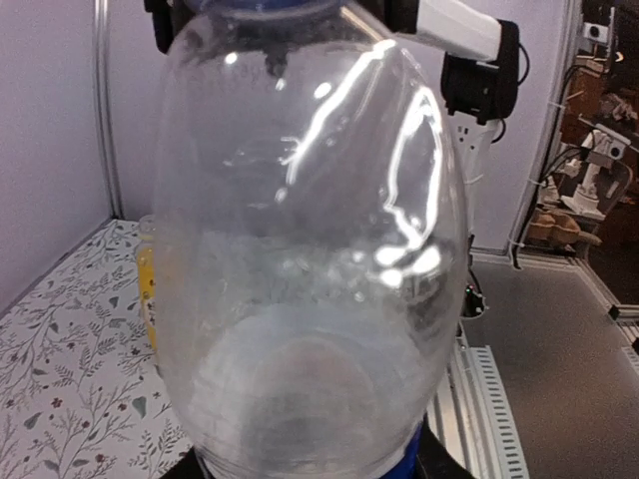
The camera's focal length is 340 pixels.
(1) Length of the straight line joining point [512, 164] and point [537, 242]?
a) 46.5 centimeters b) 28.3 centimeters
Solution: b
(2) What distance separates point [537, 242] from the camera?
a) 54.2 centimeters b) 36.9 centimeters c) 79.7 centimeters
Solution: c
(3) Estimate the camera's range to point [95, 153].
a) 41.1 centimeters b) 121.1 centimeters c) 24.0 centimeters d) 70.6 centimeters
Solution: d
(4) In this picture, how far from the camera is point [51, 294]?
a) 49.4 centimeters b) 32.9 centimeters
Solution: a
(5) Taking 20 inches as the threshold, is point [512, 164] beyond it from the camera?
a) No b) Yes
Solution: b
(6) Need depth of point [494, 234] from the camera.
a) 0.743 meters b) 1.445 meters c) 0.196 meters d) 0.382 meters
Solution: a
